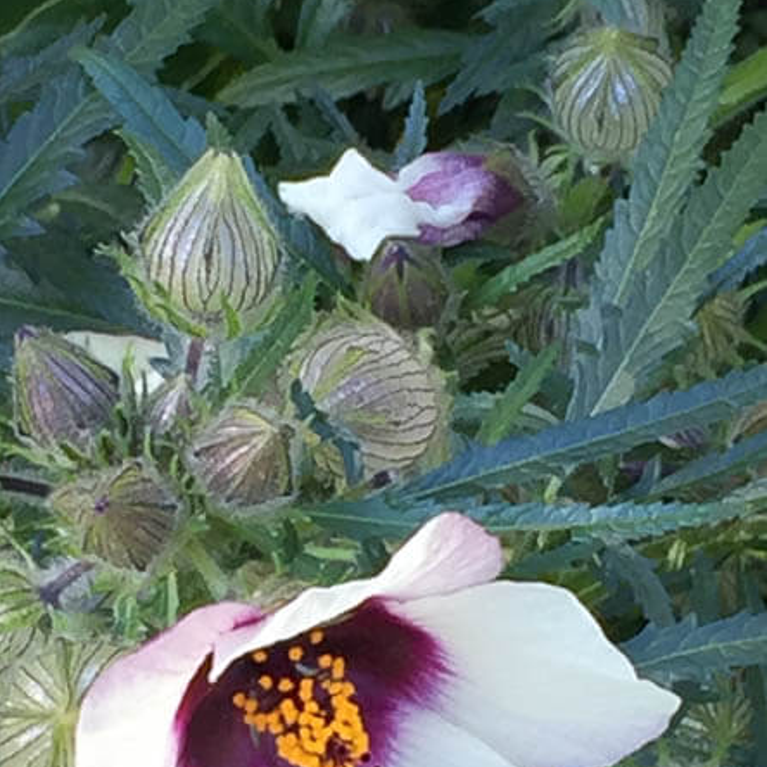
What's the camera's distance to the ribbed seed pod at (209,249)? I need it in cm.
34.0 cm
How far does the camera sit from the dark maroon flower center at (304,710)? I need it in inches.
13.6 in
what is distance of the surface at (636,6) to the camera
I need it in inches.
16.7 in
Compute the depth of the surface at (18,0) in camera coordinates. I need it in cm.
51.9 cm
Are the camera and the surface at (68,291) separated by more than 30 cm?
yes
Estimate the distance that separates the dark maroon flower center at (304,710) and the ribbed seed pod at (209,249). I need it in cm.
5.2 cm
